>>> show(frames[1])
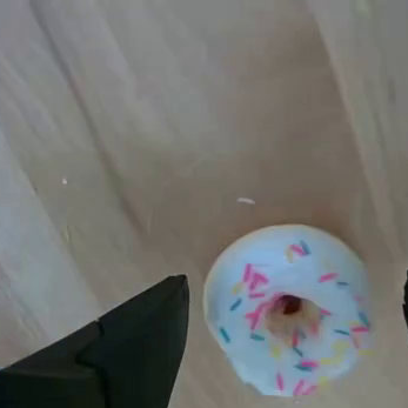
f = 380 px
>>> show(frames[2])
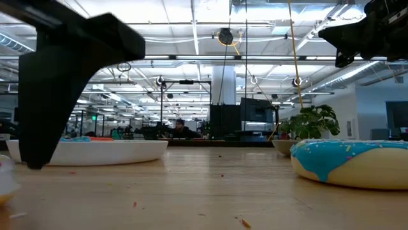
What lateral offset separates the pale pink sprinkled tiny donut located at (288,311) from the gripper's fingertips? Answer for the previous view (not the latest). left 0.002 m
